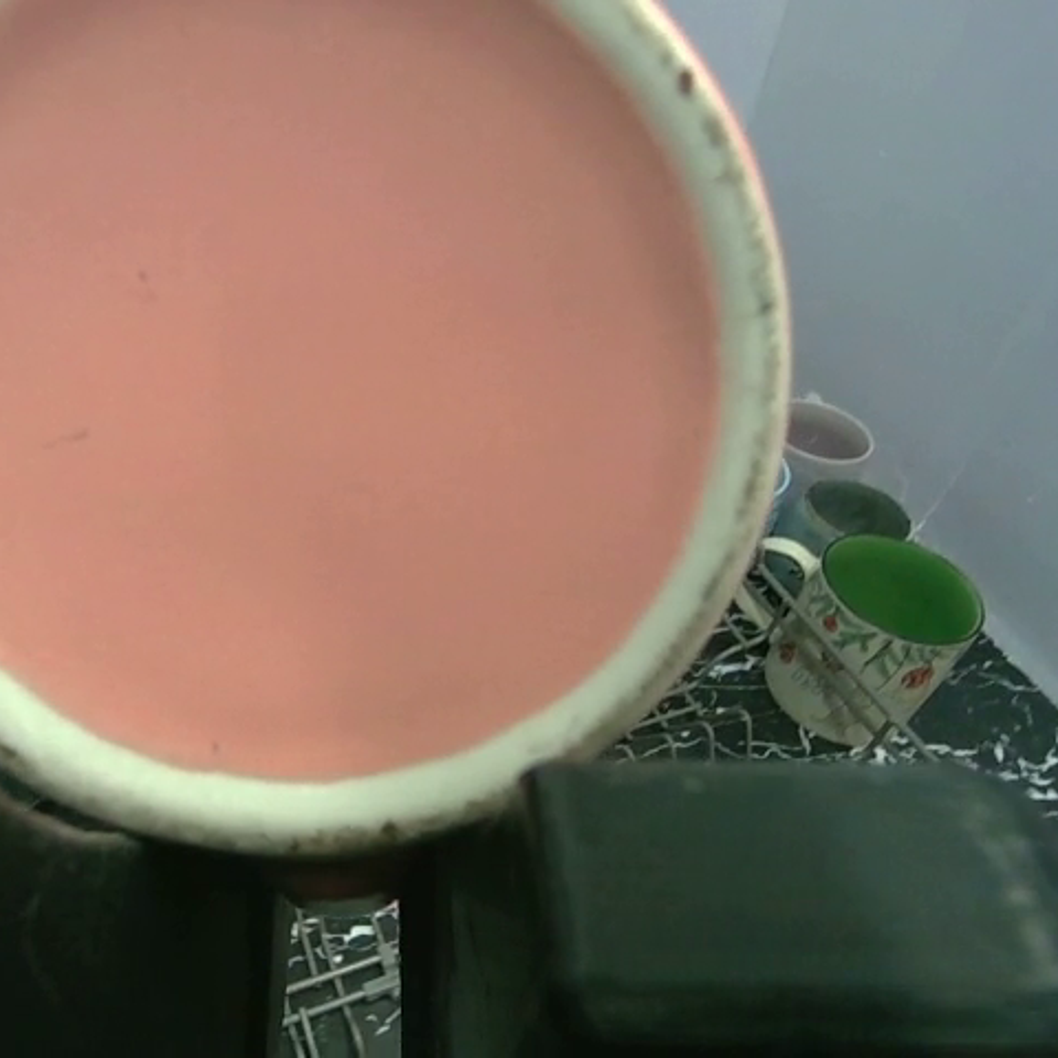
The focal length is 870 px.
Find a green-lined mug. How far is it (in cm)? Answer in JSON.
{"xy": [895, 611], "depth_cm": 58.4}
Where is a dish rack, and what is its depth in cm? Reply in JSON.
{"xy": [342, 992], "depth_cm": 45.7}
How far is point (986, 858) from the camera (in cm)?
3.2
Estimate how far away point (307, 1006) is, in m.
0.45
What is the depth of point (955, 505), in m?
0.73
